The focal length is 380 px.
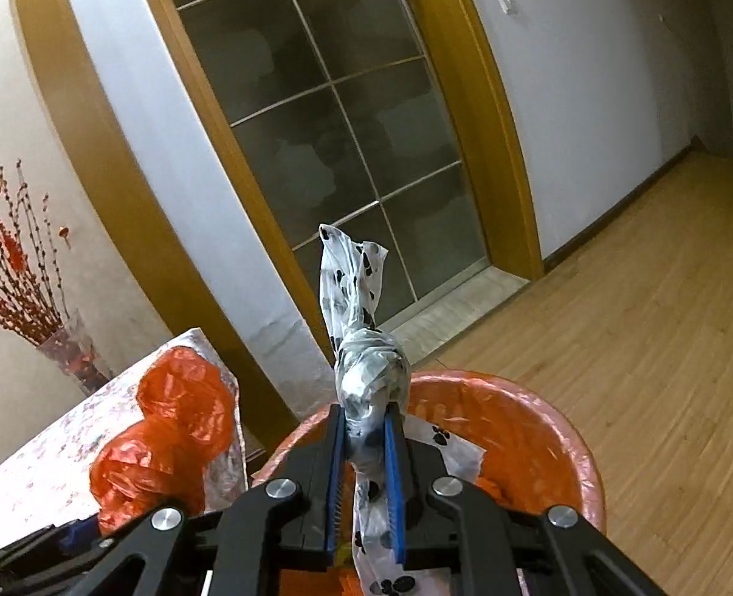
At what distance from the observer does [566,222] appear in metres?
1.61

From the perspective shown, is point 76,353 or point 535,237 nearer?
point 76,353

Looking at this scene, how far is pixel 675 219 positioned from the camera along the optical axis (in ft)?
5.18

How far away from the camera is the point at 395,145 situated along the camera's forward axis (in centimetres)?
143.1

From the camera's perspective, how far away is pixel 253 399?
116.2 centimetres

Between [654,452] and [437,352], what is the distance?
3.009 ft

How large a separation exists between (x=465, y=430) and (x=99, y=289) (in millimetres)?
989

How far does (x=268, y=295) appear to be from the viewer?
1.09m

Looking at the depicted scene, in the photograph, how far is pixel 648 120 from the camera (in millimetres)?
1761

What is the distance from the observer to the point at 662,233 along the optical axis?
1532 mm

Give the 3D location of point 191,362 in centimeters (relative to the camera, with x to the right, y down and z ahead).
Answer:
(-9.8, 3.5, 19.2)

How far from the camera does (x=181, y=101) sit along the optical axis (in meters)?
0.81

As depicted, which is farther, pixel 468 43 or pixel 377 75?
pixel 377 75

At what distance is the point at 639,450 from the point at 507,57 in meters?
1.46

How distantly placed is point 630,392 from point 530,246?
78.1 centimetres

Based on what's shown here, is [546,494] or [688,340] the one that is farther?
[688,340]

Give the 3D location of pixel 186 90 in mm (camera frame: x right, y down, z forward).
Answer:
(-466, -551, 796)

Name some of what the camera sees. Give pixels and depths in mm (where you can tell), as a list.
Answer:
- orange bag (166, 432): 164 mm
- glass-panelled door (343, 128)
- trash bin (567, 450): 219 mm
